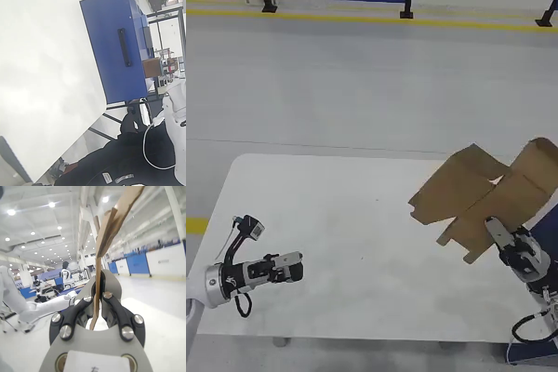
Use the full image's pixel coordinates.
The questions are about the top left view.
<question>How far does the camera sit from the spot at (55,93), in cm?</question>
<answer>49 centimeters</answer>
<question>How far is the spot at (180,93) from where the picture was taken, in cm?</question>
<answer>53 centimeters</answer>
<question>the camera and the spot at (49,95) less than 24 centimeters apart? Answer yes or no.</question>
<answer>no</answer>
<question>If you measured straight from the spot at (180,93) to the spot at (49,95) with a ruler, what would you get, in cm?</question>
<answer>34 centimeters</answer>
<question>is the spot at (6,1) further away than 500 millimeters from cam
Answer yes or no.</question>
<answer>no</answer>
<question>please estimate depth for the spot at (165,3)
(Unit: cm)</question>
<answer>696 centimeters</answer>
